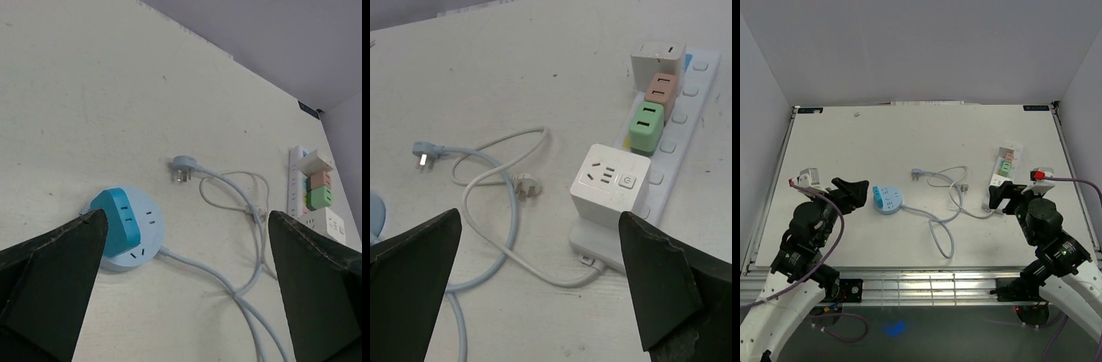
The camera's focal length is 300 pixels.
Q1. Relative to the gripper, is the round blue socket located at (124, 225) on the left?
A1. Yes

Q2. Relative to the gripper, is the blue plug located at (182, 167) on the left?
A2. Yes

Q3. How much does the wrist need to advance for the fingertips to be even with the round blue socket located at (124, 225)?
A3. ~0.066 m

Q4. What's the distance from my viewpoint to the blue plug located at (182, 167)?
A4. ~0.455 m

